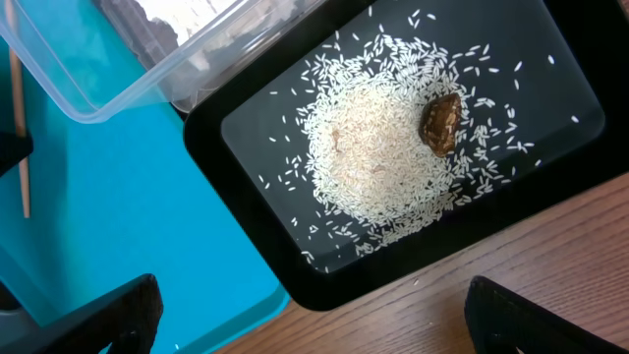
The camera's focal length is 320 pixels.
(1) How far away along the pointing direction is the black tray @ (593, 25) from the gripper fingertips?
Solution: 14 cm
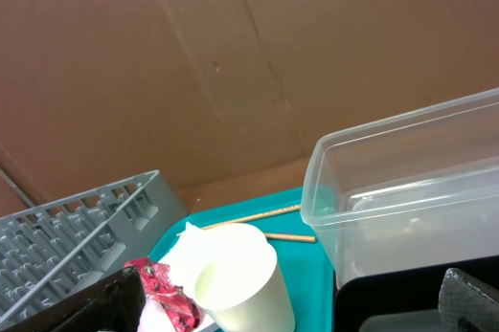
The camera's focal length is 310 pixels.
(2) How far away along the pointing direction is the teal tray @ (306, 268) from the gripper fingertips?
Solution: 21 cm
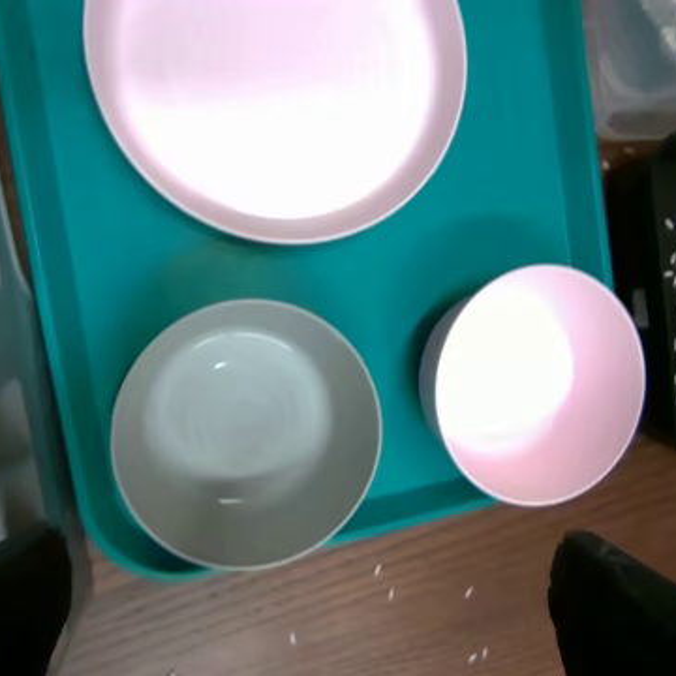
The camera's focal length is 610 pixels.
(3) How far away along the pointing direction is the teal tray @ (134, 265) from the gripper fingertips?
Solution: 21 cm
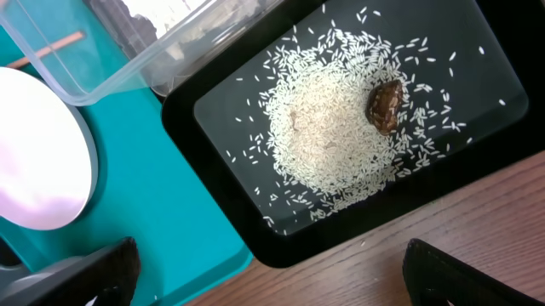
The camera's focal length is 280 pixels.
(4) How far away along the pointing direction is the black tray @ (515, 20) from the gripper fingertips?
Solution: 14 cm
